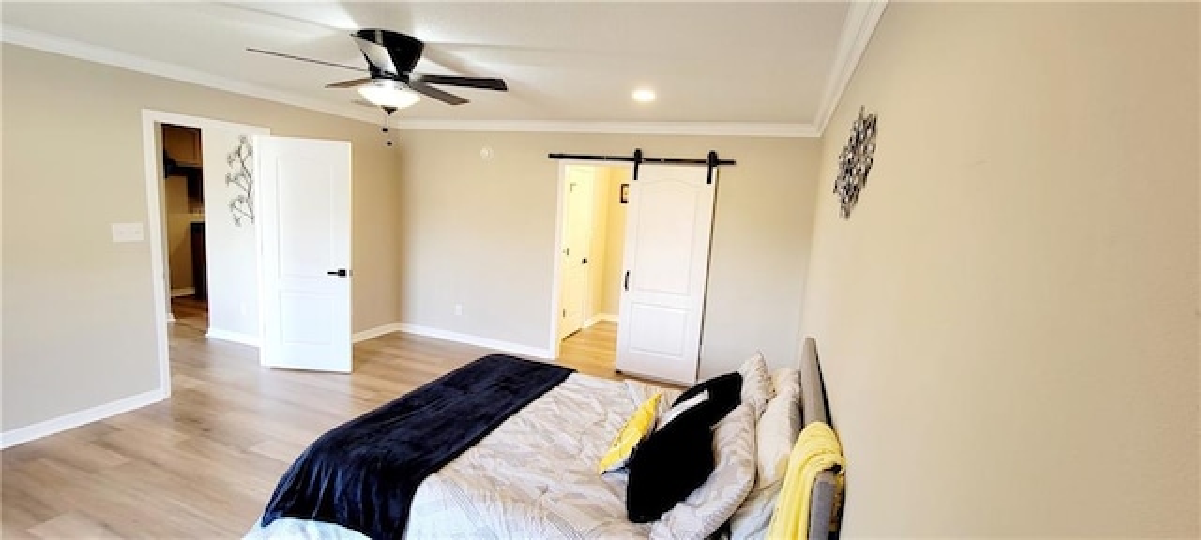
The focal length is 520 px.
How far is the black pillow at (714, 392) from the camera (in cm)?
239.8
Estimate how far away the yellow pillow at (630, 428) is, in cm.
212.9
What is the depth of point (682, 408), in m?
2.327
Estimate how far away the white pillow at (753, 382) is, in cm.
246.6
